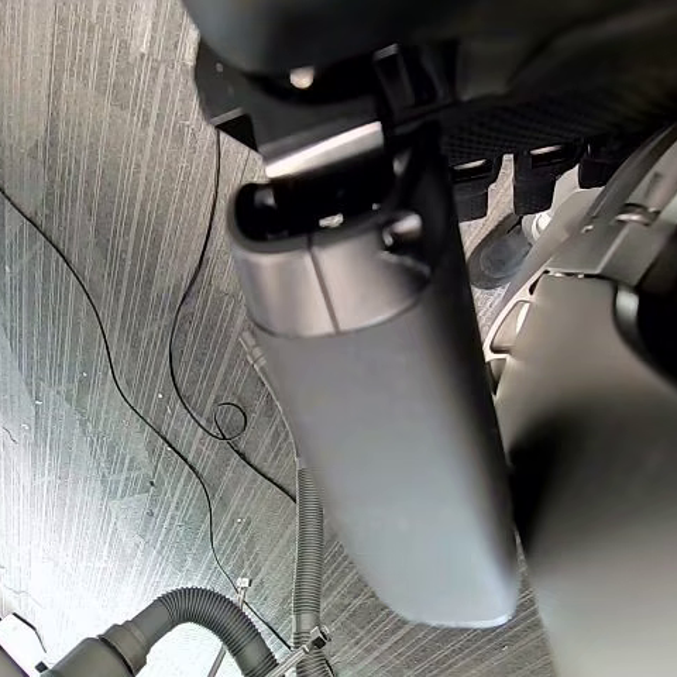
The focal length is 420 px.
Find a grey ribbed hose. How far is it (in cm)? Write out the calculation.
Location: (186, 605)
Endpoints: (148, 607), (267, 645)
Span in the image = sqrt((267 - 148)^2 + (645 - 607)^2) = 125 px
Real span: about 16.8 cm
Distance from the camera = focal length * real span / span in the image = 420 * 16.8 / 125 = 56.4 cm
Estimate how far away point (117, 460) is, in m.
1.161
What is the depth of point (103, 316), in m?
0.930
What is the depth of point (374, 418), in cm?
5.0
